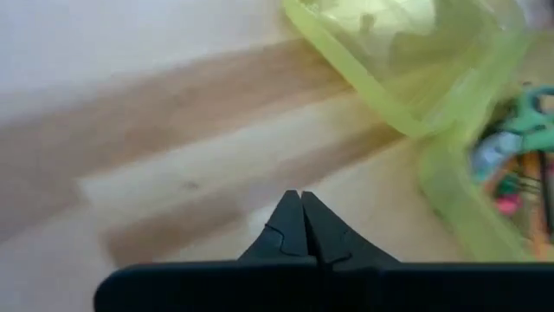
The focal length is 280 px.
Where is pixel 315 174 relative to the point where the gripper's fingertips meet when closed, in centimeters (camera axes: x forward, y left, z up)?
(6.2, -1.2, 0.9)

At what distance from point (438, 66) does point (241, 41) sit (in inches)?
7.38

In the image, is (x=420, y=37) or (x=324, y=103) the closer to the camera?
(x=324, y=103)

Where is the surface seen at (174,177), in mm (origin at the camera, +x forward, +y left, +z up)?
(137, 51, -9)

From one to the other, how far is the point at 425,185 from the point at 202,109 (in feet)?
0.546

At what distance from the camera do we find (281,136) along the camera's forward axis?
16.8 centimetres

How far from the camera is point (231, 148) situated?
15.3cm

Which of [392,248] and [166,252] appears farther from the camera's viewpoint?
[392,248]

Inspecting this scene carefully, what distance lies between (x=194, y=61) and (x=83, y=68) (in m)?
0.053

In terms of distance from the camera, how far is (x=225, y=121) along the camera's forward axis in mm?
155

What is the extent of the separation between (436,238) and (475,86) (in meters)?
0.134

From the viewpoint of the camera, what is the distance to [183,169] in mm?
140

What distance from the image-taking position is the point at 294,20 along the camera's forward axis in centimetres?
19.2

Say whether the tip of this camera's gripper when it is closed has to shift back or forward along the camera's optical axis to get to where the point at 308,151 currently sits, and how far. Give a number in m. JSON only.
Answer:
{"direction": "forward", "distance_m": 0.064}

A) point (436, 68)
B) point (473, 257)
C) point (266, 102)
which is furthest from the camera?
point (436, 68)

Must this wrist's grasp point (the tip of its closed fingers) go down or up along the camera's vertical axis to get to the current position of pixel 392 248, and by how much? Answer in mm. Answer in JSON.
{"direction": "down", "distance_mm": 40}

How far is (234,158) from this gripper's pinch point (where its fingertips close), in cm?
5.8

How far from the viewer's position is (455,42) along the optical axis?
27.7 cm

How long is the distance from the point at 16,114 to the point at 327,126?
158 millimetres

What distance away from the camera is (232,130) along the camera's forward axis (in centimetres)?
15.6

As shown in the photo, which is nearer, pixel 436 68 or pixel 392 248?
pixel 392 248

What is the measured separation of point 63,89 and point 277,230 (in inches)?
4.82

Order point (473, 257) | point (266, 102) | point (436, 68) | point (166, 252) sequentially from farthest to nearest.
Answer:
point (436, 68) > point (473, 257) > point (266, 102) > point (166, 252)

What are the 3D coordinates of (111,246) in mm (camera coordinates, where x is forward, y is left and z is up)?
(120, 72, -38)

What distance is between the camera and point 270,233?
0.234 ft

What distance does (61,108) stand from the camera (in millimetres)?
124

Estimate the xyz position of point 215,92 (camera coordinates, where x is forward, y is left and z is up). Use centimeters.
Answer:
(15.7, 3.6, 3.7)
